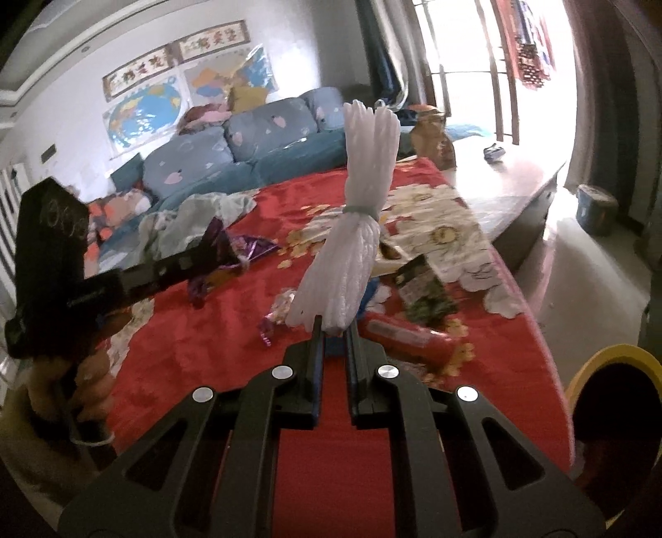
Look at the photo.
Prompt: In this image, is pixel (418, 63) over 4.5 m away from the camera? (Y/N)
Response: N

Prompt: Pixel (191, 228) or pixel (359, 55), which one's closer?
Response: pixel (191, 228)

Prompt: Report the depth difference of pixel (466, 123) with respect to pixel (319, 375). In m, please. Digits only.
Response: 1.62

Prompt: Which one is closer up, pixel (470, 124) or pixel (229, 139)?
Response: pixel (470, 124)

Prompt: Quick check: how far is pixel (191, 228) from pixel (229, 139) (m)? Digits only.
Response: 2.20

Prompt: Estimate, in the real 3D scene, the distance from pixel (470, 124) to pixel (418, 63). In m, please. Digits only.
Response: 1.01

